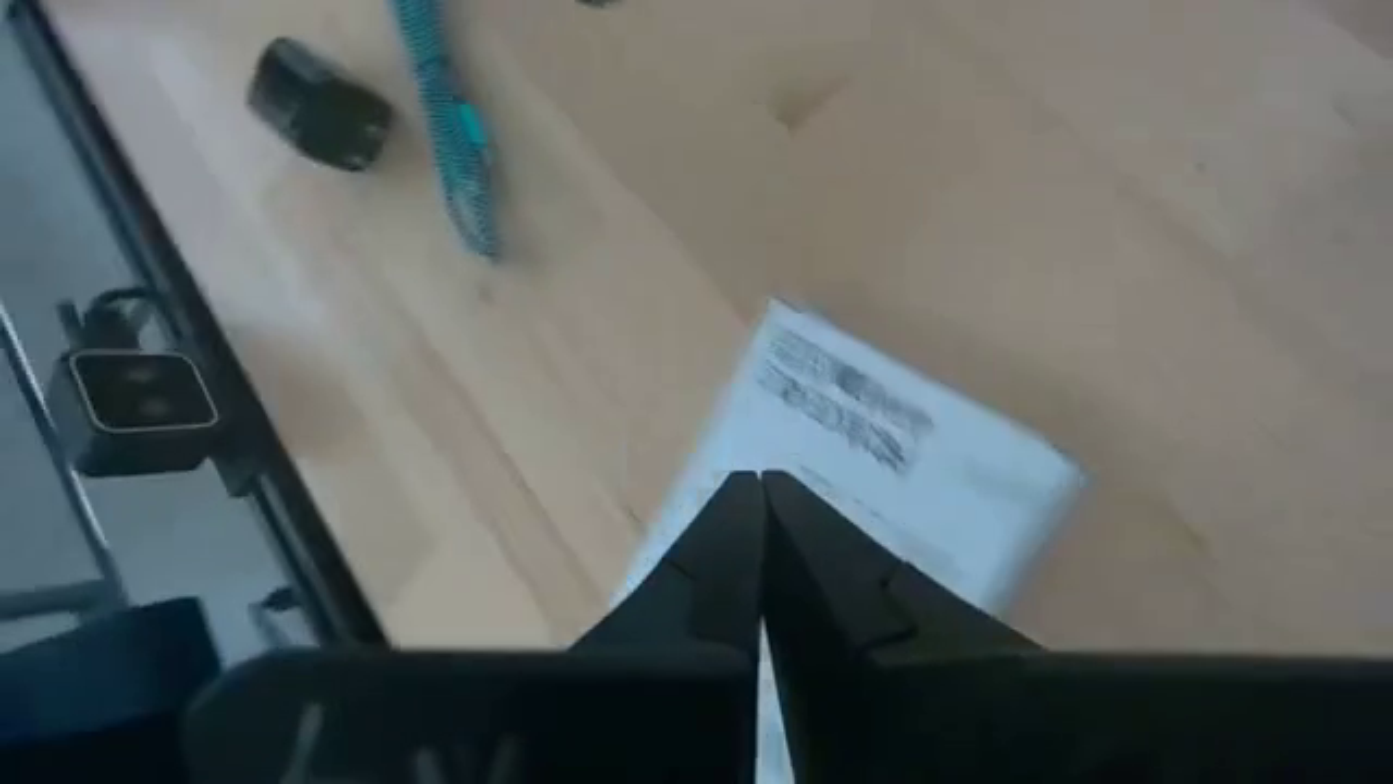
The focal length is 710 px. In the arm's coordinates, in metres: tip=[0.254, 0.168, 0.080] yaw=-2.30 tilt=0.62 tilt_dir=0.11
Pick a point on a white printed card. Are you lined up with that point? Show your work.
White printed card: pixel (915, 456)
Where the gripper would land, going straight down: (890, 471)
Gap right in the image: about 0.006 m
Gap up in the image: about 0.004 m
Image right, in the arm's axes = (cos(yaw), sin(yaw)) = (cos(-2.30), sin(-2.30)) = (-0.666, -0.746)
Image up, in the arm's axes = (-sin(yaw), cos(yaw)) = (0.746, -0.666)
Move = gap right * image right + gap up * image up = 0.006 * (-0.666, -0.746) + 0.004 * (0.746, -0.666) = (-0.001, -0.007) m
Target = tip + move = (0.254, 0.168) + (-0.001, -0.007) = (0.253, 0.161) m
Distance to move = sqrt((-0.001)^2 + (-0.007)^2) = 0.007 m
Lined up (within 0.02 m)? 0.007 < 0.02, so yes
